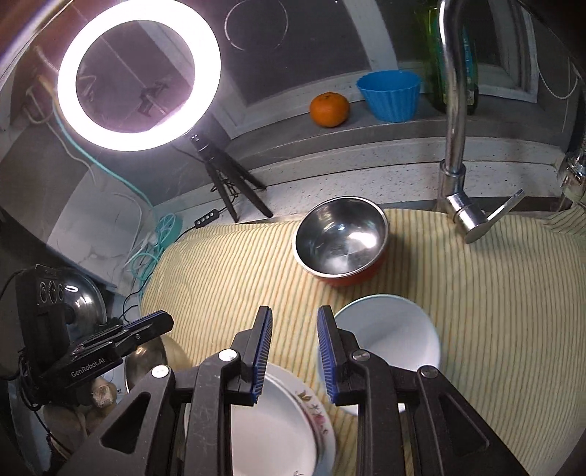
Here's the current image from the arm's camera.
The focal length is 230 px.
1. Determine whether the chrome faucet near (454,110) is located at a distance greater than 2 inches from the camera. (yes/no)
yes
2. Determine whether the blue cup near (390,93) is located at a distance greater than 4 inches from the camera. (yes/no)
yes
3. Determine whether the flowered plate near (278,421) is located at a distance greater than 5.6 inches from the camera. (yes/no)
yes
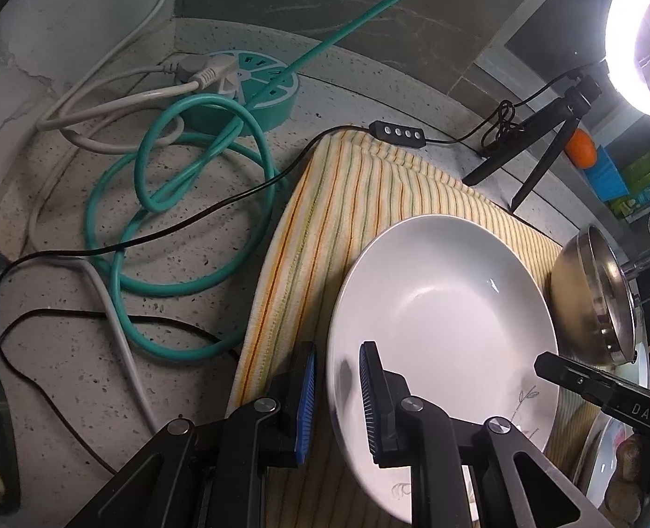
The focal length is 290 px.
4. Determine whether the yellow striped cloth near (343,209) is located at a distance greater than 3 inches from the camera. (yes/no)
yes
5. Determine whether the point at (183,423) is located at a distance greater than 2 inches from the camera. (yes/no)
yes
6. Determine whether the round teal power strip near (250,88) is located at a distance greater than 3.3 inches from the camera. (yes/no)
yes
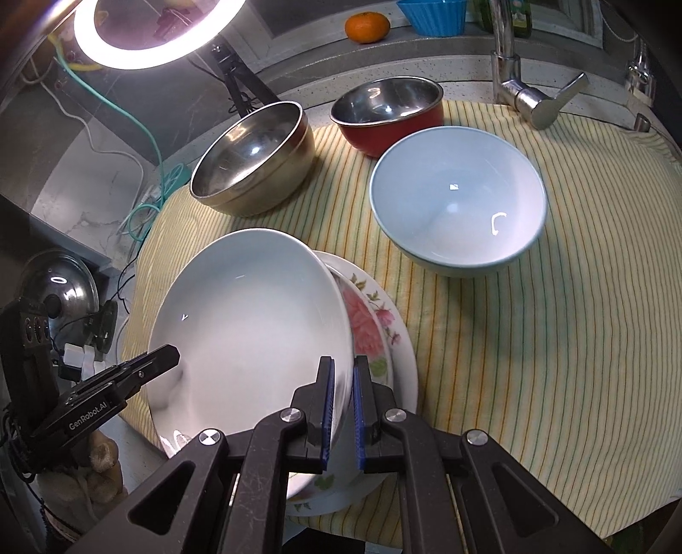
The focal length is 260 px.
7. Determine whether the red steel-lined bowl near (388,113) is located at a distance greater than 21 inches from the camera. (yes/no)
no
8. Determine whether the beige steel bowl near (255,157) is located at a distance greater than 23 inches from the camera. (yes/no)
no
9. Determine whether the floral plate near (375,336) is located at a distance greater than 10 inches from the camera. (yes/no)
no
